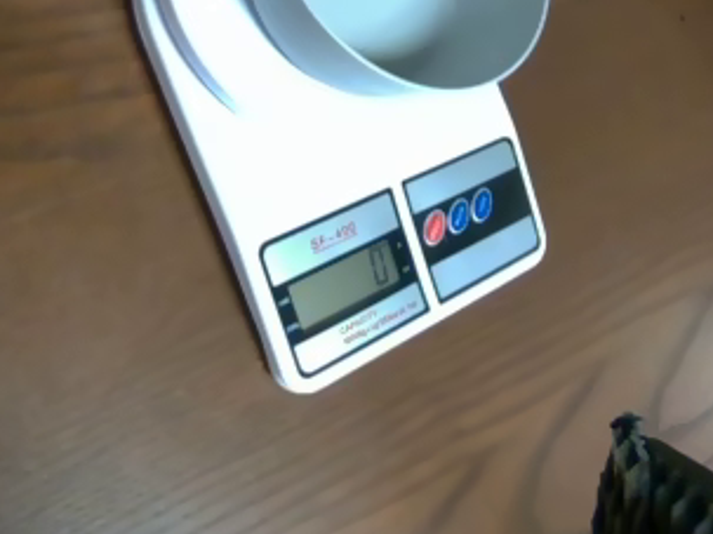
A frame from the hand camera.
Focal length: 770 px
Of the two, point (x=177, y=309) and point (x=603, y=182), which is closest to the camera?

point (x=177, y=309)

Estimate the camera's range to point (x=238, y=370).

300 millimeters

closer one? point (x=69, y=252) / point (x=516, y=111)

point (x=69, y=252)

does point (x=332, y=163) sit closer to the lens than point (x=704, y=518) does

no

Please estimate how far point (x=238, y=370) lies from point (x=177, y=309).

34 millimeters

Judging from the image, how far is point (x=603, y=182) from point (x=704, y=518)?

354 millimeters

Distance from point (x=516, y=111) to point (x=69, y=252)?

235 millimeters

